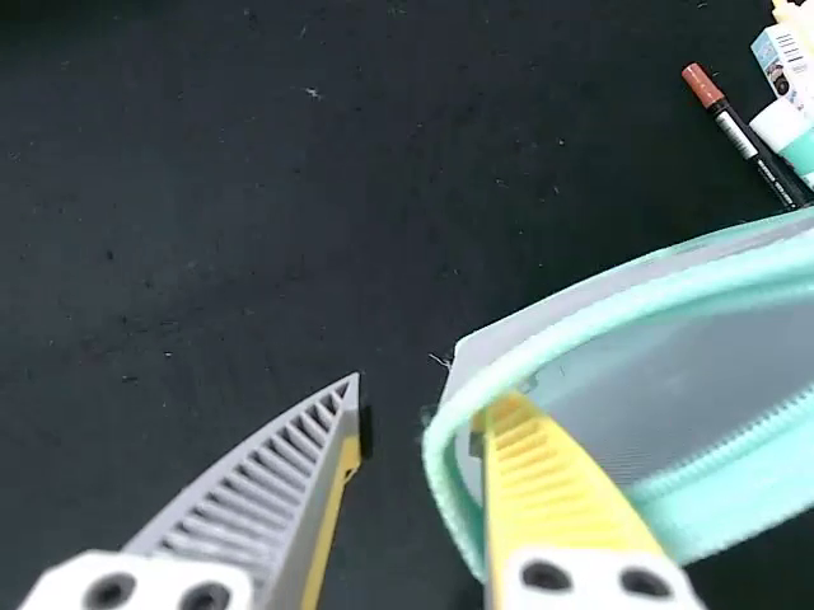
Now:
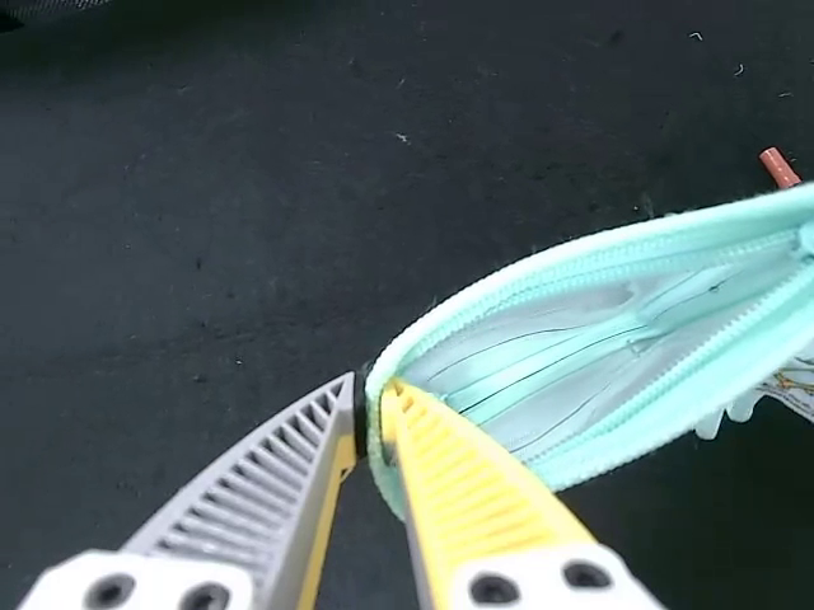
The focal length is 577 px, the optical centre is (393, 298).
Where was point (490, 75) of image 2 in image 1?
[397, 13]
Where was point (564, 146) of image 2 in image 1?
[482, 84]
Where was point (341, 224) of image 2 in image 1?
[257, 194]
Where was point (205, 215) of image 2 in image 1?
[108, 201]
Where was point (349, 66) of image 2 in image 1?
[243, 18]
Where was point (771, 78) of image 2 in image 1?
out of view
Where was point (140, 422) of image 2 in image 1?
[72, 430]
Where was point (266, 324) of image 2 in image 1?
[191, 311]
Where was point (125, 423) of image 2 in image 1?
[56, 434]
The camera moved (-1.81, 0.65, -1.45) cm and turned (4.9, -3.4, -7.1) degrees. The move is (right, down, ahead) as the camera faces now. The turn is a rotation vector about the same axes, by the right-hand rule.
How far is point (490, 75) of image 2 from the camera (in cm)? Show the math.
Match in image 1: (397, 13)
Lens distortion: small
Without the rotation = (397, 13) rotated by (-4.9, 3.4, 7.1) degrees = (462, 76)
Disparity in x = 462 - 490 = -28 px
Pixels from centre = 462 - 393 = 69 px
Depth = (focal length · move right - pixels from centre · move ahead) / disparity = (577 · (-1.81) - 69 · (-1.45)) / (-28) = (-1044.37 - (-100.05)) / (-28) = -944.32 / (-28) = 33.7 cm
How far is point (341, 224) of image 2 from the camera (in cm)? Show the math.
Match in image 1: (257, 194)
Lens distortion: small
Without the rotation = (257, 194) rotated by (-4.9, 3.4, 7.1) degrees = (305, 232)
Disparity in x = 305 - 341 = -36 px
Pixels from centre = 305 - 393 = -88 px
Depth = (focal length · move right - pixels from centre · move ahead) / disparity = (577 · (-1.81) - (-88) · (-1.45)) / (-36) = (-1044.37 - 127.6) / (-36) = -1171.97 / (-36) = 32.6 cm
